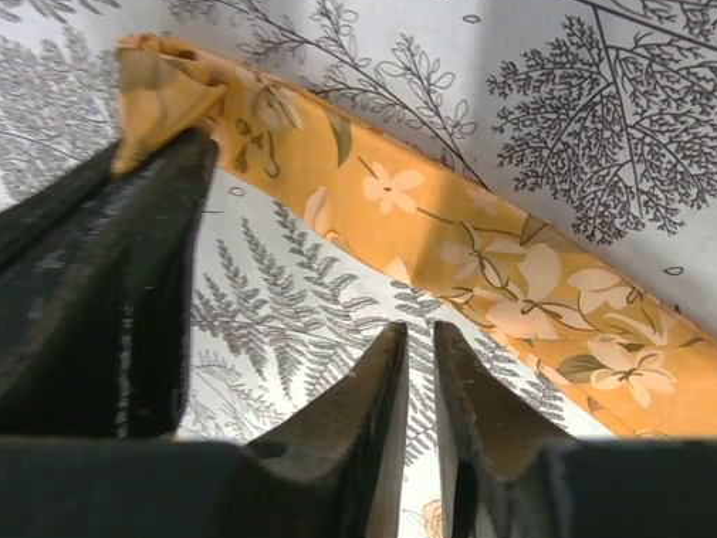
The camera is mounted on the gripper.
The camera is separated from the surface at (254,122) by one hundred sixty-eight millimetres.
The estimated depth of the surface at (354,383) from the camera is one hundred four millimetres.
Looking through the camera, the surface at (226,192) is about two hundred three millimetres away.
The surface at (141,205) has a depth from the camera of one hundred forty-seven millimetres.
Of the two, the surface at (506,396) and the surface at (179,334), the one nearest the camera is the surface at (506,396).
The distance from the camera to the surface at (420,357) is one hundred ninety millimetres.
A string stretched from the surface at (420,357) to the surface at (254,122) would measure eighty-four millimetres.
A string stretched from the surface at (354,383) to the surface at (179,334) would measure eighty-one millimetres.
